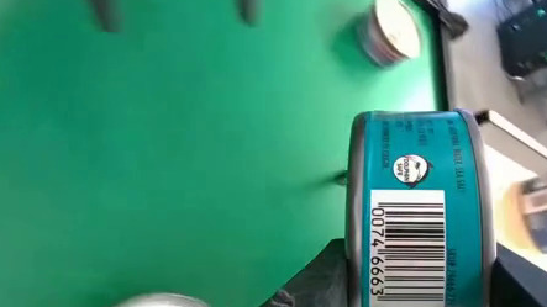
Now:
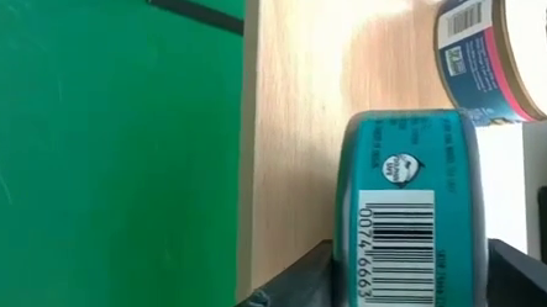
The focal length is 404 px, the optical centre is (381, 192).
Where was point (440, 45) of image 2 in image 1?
[525, 211]
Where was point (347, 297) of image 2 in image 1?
moved
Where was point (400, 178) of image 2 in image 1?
moved
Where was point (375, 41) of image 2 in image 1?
[500, 216]
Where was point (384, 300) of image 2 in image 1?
moved
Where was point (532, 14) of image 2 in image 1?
out of view
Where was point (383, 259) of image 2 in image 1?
moved
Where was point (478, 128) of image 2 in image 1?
[545, 256]
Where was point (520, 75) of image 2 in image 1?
out of view
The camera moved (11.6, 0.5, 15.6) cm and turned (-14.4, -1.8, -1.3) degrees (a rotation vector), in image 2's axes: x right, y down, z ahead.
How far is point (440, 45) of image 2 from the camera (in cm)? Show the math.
Same point in image 1: (525, 211)
Lens distortion: small
Without the rotation = (525, 211) rotated by (14.4, 1.8, 1.3) degrees = (543, 111)
Disparity in x = 543 − 440 = 103 px
Pixels from centre = 543 − 381 = 162 px
Depth = (focal length × move right − pixels from centre × move ahead) ÷ disparity = (404 × 11.6 − 162 × 15.6) ÷ 103 = (4686.4 − 2527.2) ÷ 103 = 2159.2 ÷ 103 = 21.0 cm
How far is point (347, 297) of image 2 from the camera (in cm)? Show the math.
Same point in image 1: it moved, so can't triangulate
Estimated depth ≈ 9.1 cm
